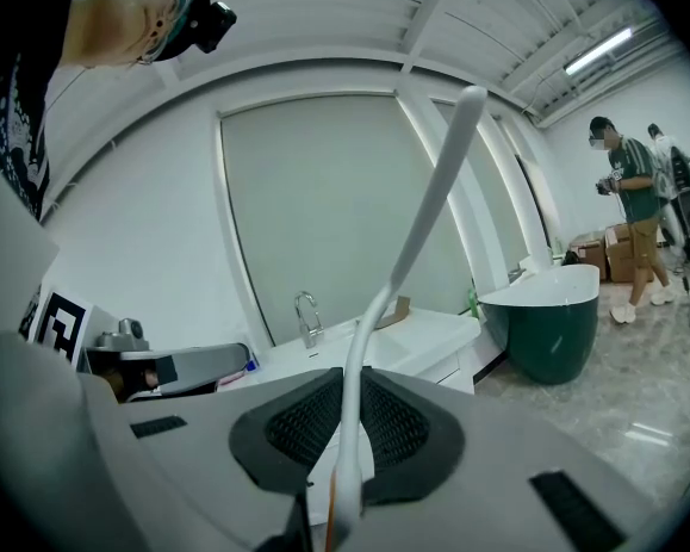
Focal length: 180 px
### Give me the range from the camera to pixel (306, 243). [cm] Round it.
104 centimetres

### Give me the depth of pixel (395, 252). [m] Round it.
1.14 metres

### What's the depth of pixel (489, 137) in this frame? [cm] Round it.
128 centimetres

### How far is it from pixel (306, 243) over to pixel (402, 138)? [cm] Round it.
112 centimetres

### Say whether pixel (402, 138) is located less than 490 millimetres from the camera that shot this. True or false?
false

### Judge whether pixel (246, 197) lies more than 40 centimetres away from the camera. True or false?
true

